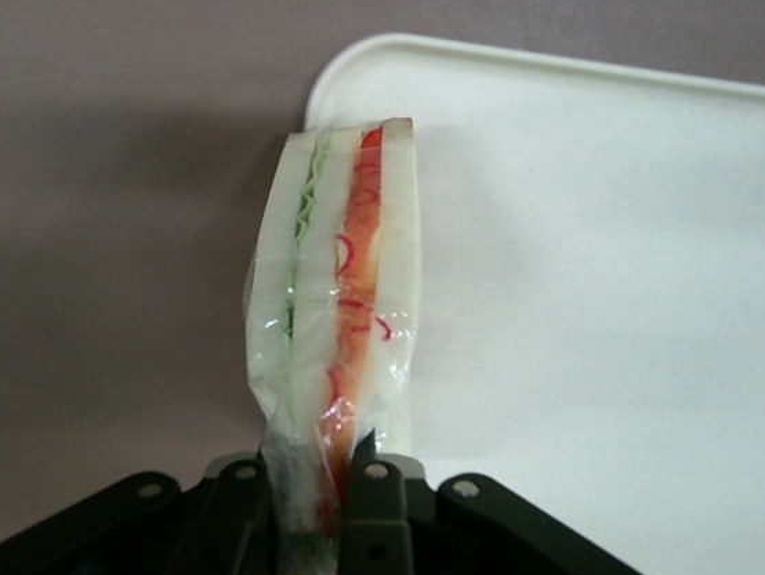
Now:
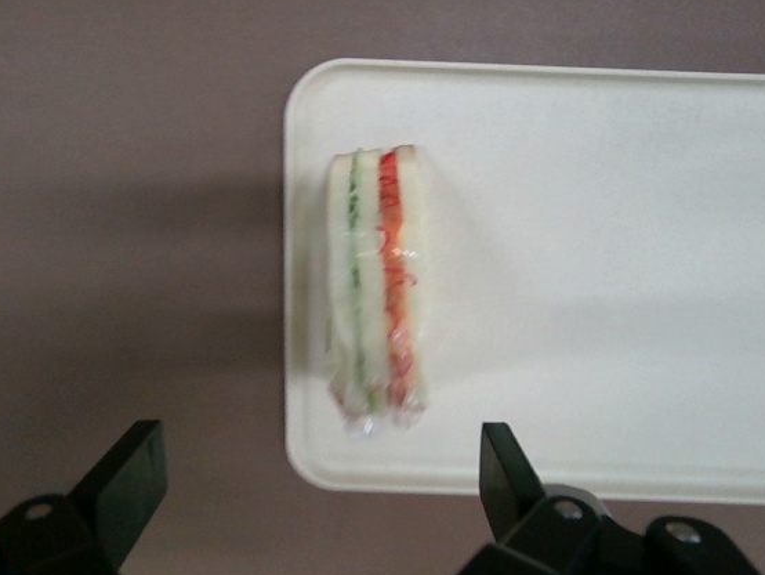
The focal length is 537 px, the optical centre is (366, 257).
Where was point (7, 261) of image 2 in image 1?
out of view
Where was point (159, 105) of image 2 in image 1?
[122, 74]
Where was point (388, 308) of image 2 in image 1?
moved
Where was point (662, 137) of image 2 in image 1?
out of view
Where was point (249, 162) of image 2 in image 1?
[246, 168]
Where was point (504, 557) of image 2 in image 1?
on the gripper
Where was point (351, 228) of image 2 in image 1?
moved
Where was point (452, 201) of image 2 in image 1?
[523, 247]
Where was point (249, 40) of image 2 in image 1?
out of view
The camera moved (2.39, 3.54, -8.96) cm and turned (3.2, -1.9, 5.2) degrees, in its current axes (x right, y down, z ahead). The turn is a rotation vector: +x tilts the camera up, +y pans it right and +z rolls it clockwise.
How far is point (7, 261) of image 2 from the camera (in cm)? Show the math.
Match in image 1: out of view, so can't triangulate
Depth by eye ≈ 33.1 cm
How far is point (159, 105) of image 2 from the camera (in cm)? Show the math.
Match in image 1: (122, 74)
Lens distortion: small
Without the rotation = (122, 74) rotated by (-3.2, 1.9, -5.2) degrees = (133, 130)
Shift in x = 133 − 159 = -26 px
Pixels from centre = 133 − 366 = -233 px
Depth = (focal length × move right − pixels from centre × move ahead) ÷ shift = (537 × 2.39 − (-233) × (-8.96)) ÷ (-26) = (1283.43 − 2087.68) ÷ (-26) = -804.25 ÷ (-26) = 30.9 cm
